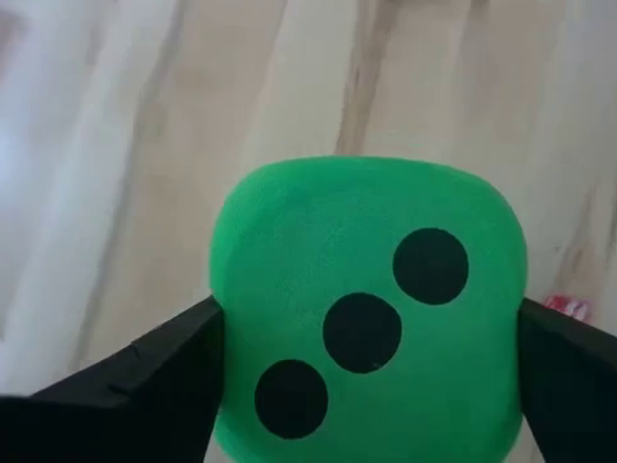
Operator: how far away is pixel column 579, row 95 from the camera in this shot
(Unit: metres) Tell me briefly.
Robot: Around 0.186 m.
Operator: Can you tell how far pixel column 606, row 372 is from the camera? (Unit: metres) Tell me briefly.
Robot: 0.065 m.
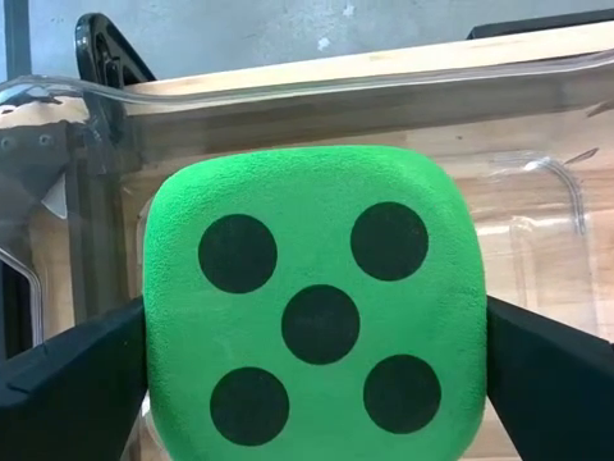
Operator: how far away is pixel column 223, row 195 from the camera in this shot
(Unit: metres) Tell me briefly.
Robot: Around 0.085 m.
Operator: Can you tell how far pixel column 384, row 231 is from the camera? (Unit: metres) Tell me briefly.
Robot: 0.087 m.
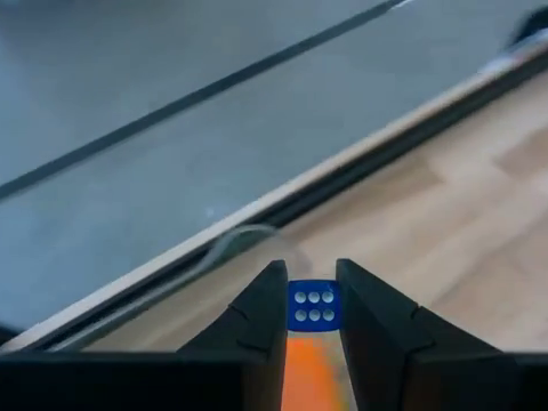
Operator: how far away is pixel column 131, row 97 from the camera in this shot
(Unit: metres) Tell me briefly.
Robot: Around 1.698 m.
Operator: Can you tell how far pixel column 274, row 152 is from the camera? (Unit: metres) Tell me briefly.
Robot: 1.468 m.
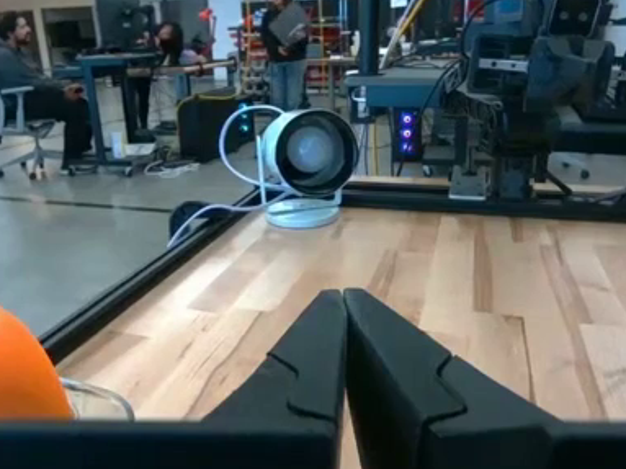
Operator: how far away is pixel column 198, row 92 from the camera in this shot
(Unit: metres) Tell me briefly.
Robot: Around 4.529 m.
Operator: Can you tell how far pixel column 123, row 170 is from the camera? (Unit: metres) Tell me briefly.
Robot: 4.309 m.
